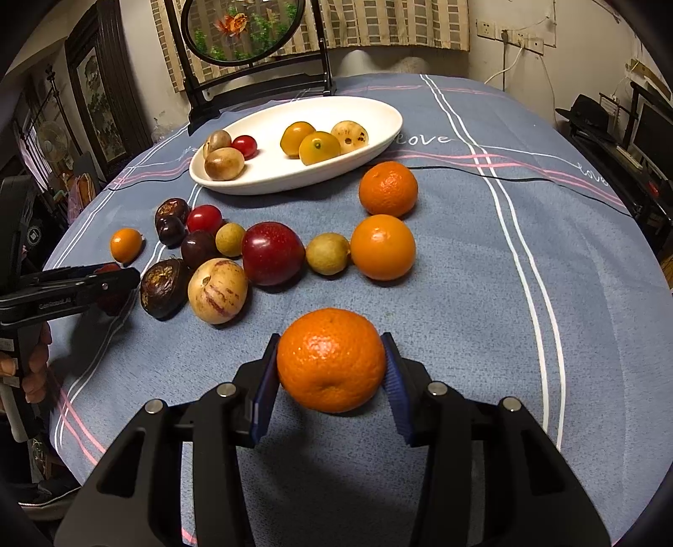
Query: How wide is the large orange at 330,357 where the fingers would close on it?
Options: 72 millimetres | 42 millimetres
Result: 42 millimetres
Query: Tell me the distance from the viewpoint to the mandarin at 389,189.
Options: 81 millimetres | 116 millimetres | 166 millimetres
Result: 166 millimetres
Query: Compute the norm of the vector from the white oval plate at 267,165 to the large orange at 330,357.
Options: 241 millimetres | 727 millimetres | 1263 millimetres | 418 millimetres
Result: 241 millimetres
